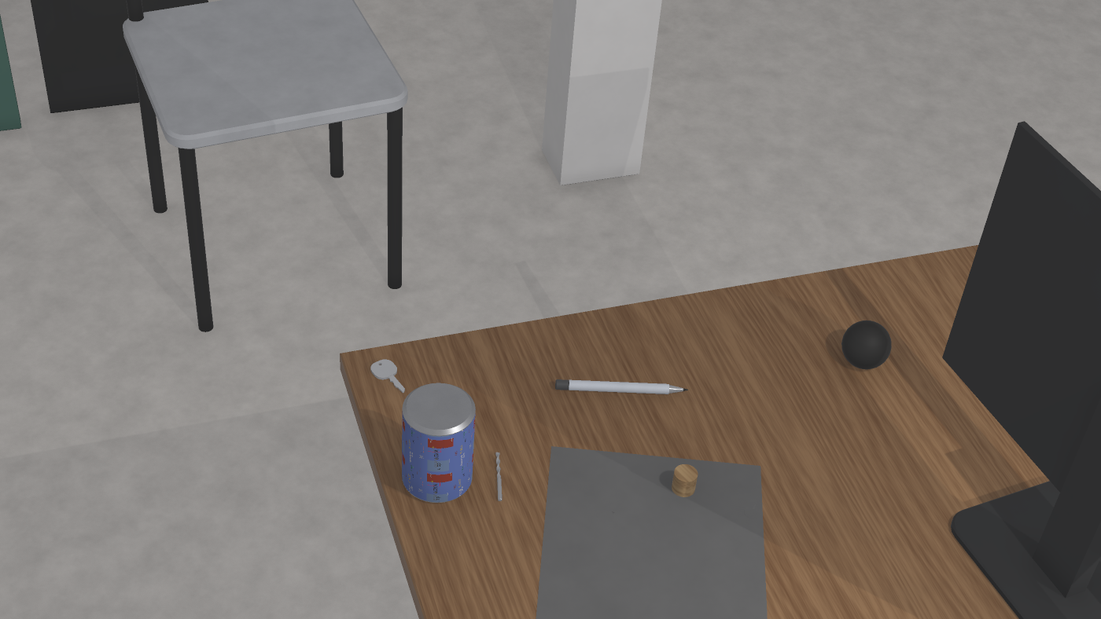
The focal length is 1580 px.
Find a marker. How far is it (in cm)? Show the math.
Location: (616, 386)
Edge pixels: (555, 384), (687, 389)
Apparent span = sqrt((687 - 555)^2 + (389 - 384)^2) = 132 px
Real span: about 14.9 cm
Depth = focal length * real span / apparent span = 1580 * 14.9 / 132 = 178.3 cm
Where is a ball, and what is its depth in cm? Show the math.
Location: (866, 345)
Edge pixels: (841, 344), (891, 344)
Apparent span = 891 - 841 = 50 px
Real span: about 5.6 cm
Depth = focal length * real span / apparent span = 1580 * 5.6 / 50 = 177.0 cm
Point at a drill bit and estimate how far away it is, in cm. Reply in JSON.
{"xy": [498, 478], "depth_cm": 167.3}
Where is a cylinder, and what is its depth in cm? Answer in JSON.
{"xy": [684, 480], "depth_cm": 166.1}
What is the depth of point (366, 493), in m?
2.745
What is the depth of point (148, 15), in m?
2.980
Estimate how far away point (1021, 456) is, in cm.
175.4
